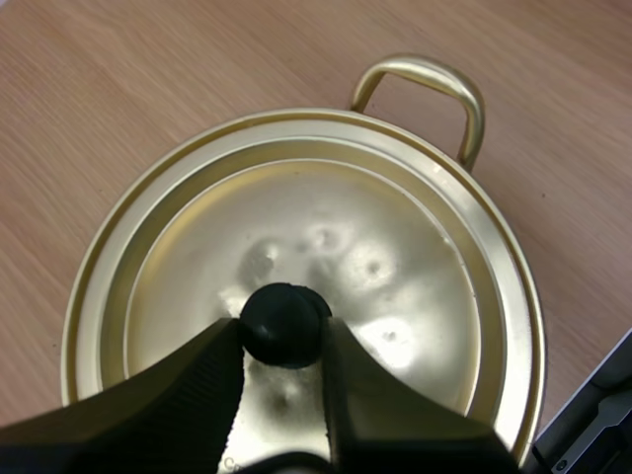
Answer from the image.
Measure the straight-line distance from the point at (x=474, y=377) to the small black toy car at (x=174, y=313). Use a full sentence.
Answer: I can't tell, because I don't see any small black toy car.
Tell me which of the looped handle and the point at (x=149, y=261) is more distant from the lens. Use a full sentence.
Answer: Comparing the point at (x=149, y=261) and the looped handle, the more distant object is the point at (x=149, y=261).
